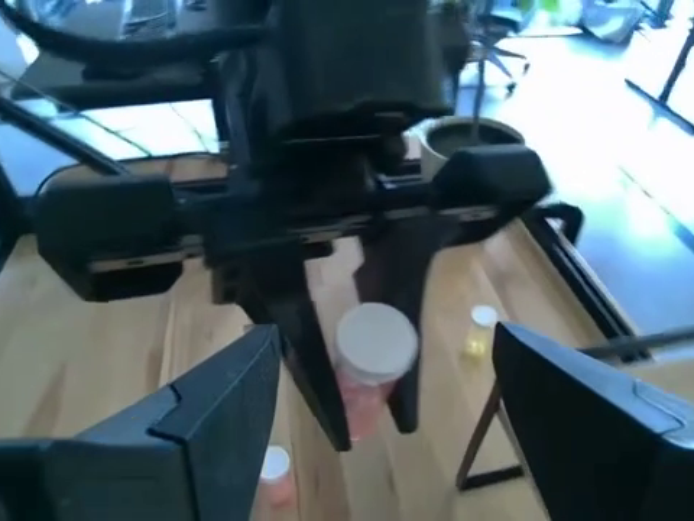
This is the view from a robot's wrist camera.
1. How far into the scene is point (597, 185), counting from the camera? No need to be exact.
89in
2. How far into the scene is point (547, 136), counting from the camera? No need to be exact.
102in
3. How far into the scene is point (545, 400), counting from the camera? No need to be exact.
3in
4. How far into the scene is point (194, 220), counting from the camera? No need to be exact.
6in
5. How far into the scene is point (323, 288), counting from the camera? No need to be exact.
23in
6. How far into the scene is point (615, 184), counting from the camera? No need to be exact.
89in
